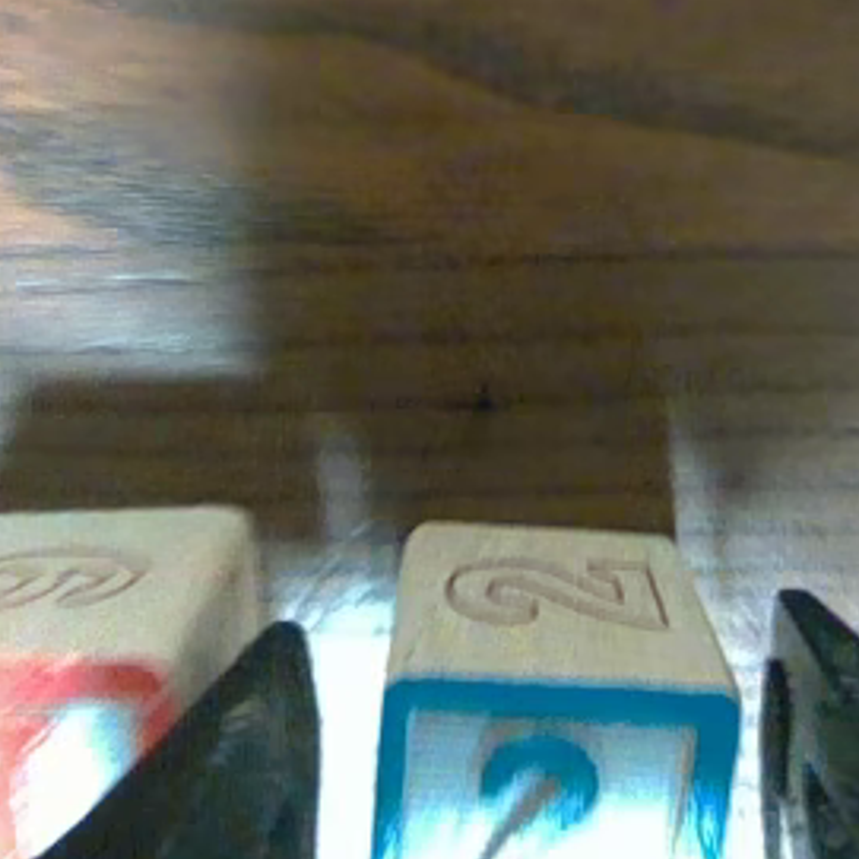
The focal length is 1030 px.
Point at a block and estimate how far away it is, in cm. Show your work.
Pixel: (562, 708)
Edge pixels: (384, 709), (735, 725)
Apparent size = √((735 − 384)² + (725 − 709)²) = 351 px
Actual size ≈ 2.9 cm
Distance from the camera = focal length × actual size ÷ apparent size = 1030 × 2.9 ÷ 351 = 8.5 cm
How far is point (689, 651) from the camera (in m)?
0.089
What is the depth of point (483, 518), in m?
0.111
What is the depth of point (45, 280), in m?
0.104
